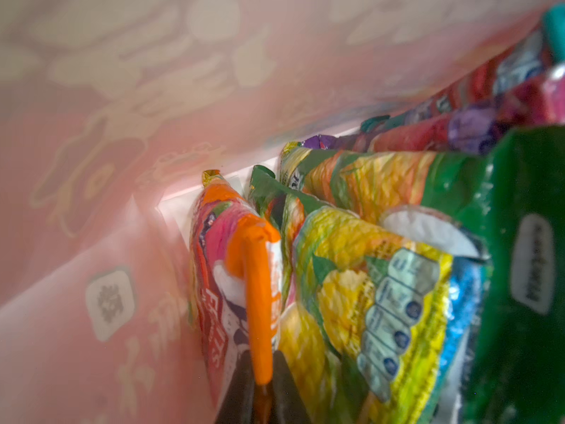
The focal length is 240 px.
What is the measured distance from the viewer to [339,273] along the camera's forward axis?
0.08 m

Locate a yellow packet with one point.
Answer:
(355, 293)

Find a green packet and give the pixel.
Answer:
[549,257]

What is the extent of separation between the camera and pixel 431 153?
0.272 feet

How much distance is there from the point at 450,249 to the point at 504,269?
13mm

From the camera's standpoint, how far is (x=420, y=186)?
80mm

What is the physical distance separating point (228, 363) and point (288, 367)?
3.3cm

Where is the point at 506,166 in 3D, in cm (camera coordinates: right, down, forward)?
(5.7, -1.1, 6.7)

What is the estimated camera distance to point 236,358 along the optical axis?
3.56 inches

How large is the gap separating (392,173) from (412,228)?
2.1 cm

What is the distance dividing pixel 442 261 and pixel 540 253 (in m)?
0.02

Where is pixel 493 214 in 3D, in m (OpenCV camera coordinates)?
(0.055, 0.001, 0.067)

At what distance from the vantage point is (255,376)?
6.9cm

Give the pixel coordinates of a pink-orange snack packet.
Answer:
(222, 257)

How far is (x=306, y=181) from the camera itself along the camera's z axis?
5.23 inches

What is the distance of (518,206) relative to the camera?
6.6 centimetres

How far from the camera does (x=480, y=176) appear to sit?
0.07 m
